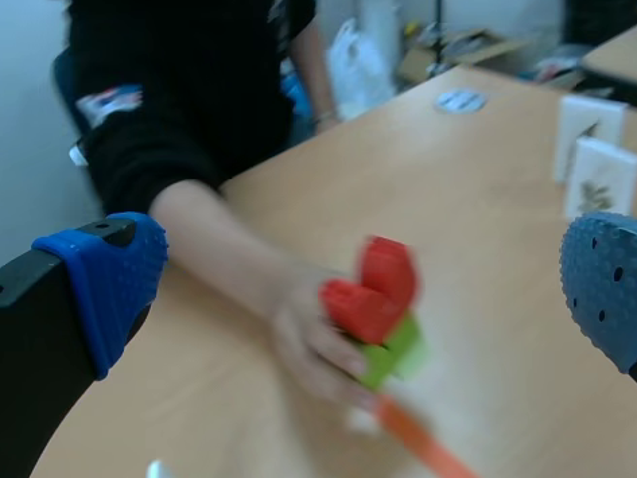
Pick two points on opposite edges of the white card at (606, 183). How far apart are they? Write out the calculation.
Real size ≈ 6.0 cm
Opposite edges: (570, 176), (634, 190)
Size in the image = √((634 − 570)² + (190 − 176)²) = 66 px
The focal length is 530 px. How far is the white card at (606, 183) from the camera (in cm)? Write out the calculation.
Depth = focal length × real size / size in the image = 530 × 6.0 / 66 = 48.2 cm
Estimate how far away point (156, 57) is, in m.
0.657
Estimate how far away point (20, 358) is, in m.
0.076
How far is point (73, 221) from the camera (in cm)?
107.0
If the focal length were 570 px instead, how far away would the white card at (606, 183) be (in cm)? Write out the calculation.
Depth = focal length × real size / size in the image = 570 × 6.0 / 66 = 51.8 cm
